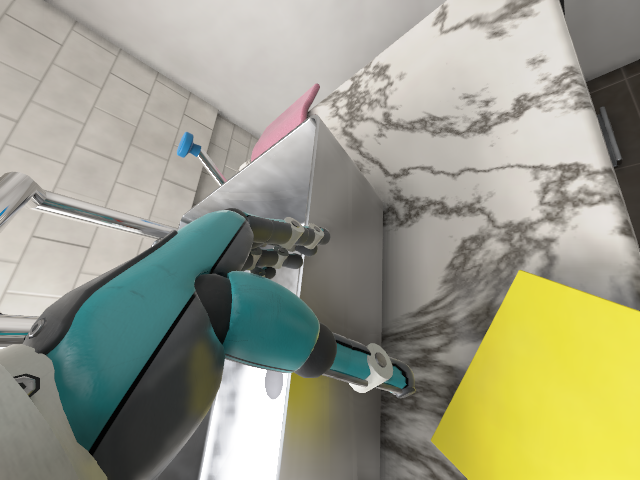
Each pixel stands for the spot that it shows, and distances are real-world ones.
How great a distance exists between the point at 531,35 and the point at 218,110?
1.182 metres

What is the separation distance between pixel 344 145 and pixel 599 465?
0.381 m

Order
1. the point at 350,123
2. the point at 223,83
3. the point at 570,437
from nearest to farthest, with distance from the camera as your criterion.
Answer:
the point at 570,437
the point at 350,123
the point at 223,83

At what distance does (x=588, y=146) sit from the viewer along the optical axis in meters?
0.181

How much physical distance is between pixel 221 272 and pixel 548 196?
23.6cm

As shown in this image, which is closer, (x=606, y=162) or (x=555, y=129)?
(x=606, y=162)

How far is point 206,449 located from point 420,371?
41.1cm

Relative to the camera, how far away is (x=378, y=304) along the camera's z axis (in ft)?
0.829

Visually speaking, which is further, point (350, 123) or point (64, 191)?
point (64, 191)

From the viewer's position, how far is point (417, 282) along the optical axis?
0.244 metres

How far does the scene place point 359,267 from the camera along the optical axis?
231 millimetres

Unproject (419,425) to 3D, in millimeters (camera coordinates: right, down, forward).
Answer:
(82, 152, 208)

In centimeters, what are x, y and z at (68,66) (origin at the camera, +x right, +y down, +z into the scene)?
(-79.2, -54.6, 79.9)

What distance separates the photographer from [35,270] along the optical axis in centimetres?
67.8

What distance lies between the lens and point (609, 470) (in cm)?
11.8

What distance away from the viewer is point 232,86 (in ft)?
3.341

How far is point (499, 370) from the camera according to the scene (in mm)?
157

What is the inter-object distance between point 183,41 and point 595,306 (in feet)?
3.907

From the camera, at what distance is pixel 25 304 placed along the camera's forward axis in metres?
0.656

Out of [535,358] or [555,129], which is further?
[555,129]

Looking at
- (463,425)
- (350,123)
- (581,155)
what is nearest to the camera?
(463,425)

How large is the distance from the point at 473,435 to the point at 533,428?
0.109 ft

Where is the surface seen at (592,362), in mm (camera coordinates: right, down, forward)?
(141, 63, 131)
